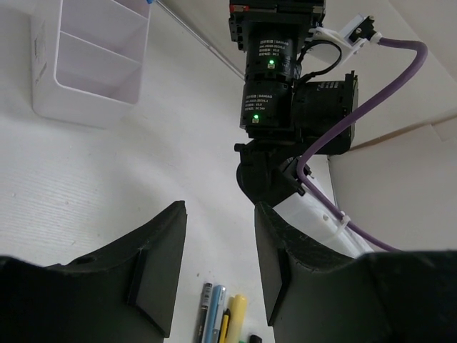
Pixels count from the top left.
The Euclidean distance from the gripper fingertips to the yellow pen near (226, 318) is 33.6 centimetres.
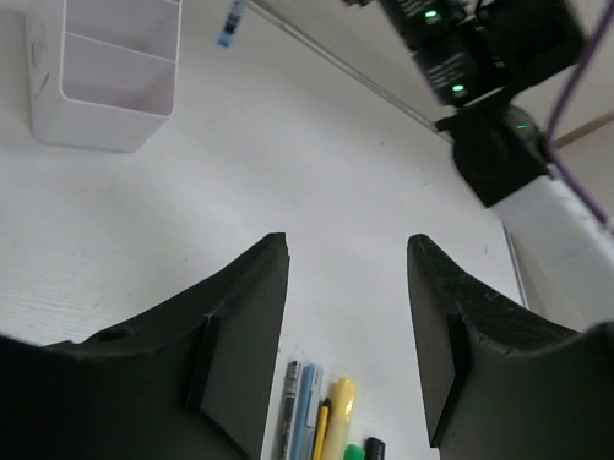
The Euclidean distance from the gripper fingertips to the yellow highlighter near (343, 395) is 41.4 centimetres.
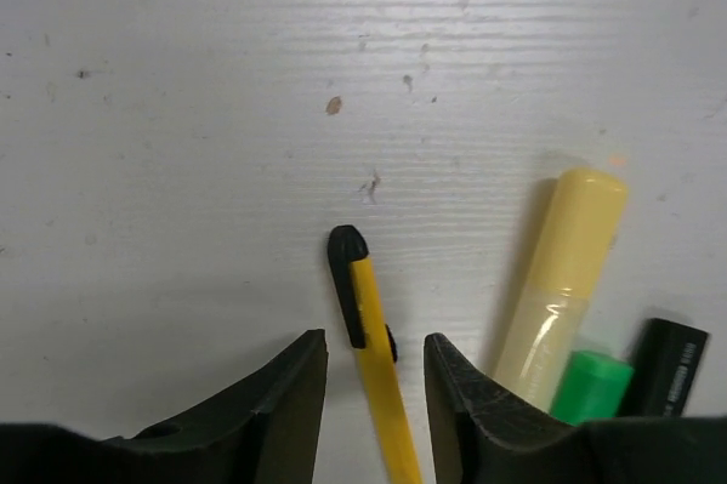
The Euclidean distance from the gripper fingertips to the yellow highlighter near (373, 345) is 1.0 centimetres.
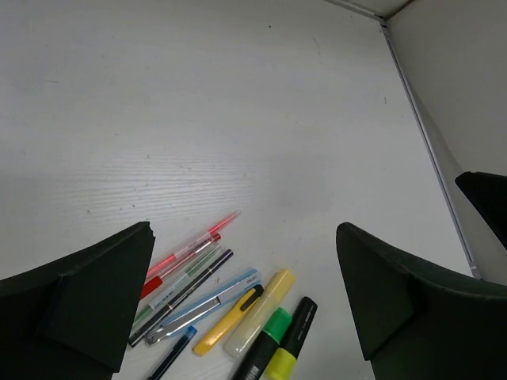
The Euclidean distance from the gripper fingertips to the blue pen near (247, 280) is 24.2 centimetres.
